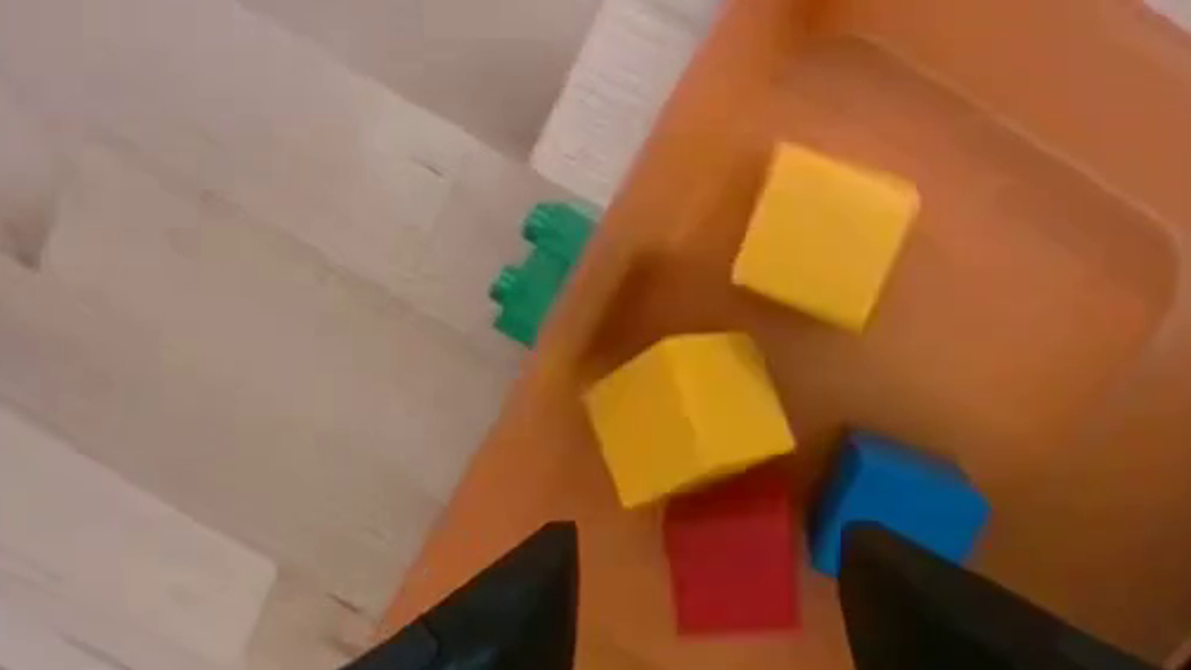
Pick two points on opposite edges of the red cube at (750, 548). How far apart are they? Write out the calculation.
Physical span ≈ 3.0 cm
Edges: (669, 556), (801, 544)
Span in pixels = √((801 - 669)² + (556 - 544)²) = 133 px
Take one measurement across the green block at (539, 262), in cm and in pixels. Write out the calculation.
Physical span ≈ 3.2 cm
Edges: (504, 335), (569, 204)
Span in pixels = √((569 - 504)² + (335 - 204)²) = 146 px
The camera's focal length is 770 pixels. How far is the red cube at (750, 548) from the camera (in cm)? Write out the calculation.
Depth = focal length × physical span / span in pixels = 770 × 3.0 / 133 = 17.4 cm
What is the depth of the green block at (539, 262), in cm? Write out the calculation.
Depth = focal length × physical span / span in pixels = 770 × 3.2 / 146 = 16.9 cm
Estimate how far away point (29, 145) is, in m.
0.209
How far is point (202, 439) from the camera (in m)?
0.227
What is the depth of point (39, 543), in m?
0.247
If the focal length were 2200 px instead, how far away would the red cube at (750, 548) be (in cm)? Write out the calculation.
Depth = focal length × physical span / span in pixels = 2200 × 3.0 / 133 = 49.6 cm
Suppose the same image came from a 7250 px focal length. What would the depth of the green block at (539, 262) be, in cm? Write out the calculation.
Depth = focal length × physical span / span in pixels = 7250 × 3.2 / 146 = 158.9 cm
